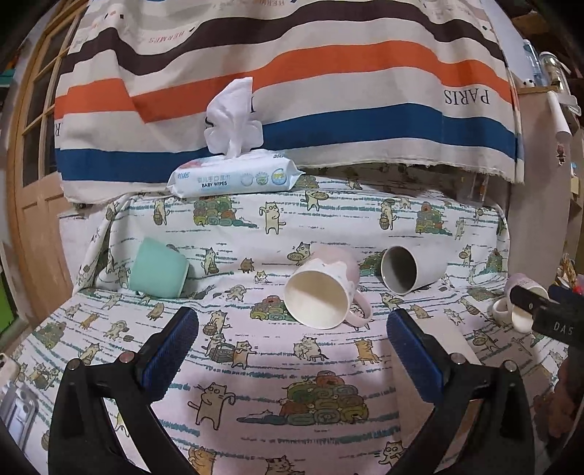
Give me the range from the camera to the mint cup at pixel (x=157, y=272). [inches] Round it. 12
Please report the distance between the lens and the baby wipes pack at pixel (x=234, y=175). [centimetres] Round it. 32
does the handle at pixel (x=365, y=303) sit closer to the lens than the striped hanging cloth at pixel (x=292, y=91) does Yes.
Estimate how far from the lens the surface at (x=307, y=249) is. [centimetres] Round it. 36
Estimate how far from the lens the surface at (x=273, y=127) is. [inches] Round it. 15
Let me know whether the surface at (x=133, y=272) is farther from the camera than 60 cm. No.
